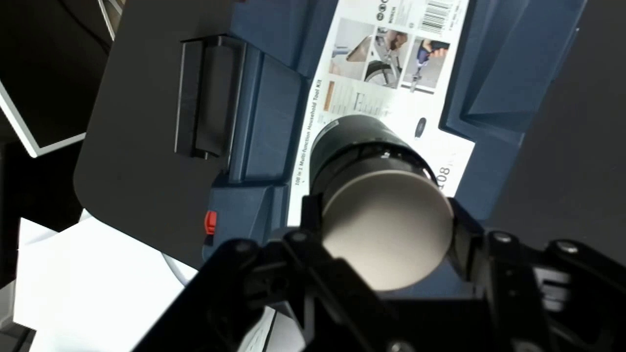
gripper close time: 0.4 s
Question: Quick check: how far is the dark blue tool case at pixel (274,117) from the spot at (546,323)?
Answer: approx 28.7 cm

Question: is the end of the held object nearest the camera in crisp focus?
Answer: No, it looks a bit soft and blurry up close.

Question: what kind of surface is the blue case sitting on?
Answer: a dark, flat surface

Question: From the camera, how far is the pale round lid at pixel (389,234)?
Answer: I'd estimate 14.6 cm.

Question: Where along the depth axis is the white printed sheet at pixel (391,63), counting from the camera?
Answer: About 30.1 cm.

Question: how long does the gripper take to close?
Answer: The gripper close time is 0.4 s.

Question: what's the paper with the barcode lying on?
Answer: the dark blue case

Question: The dark blue tool case at pixel (274,117) — depth?
Answer: 33.5 cm from the camera.

